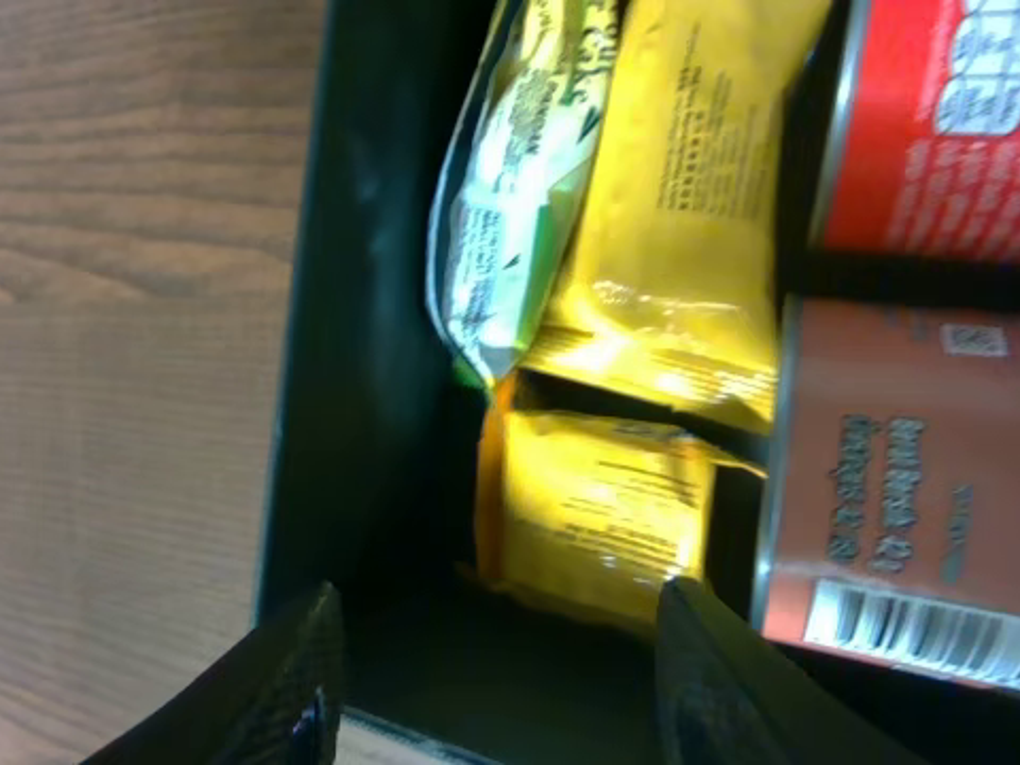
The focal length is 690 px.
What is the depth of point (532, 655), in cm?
15.2
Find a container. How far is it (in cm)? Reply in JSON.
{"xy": [967, 559], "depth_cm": 9.9}
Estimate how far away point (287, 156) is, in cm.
22.8
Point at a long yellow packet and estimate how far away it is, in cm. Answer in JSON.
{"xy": [659, 319], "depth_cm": 15.6}
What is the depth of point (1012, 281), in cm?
12.4
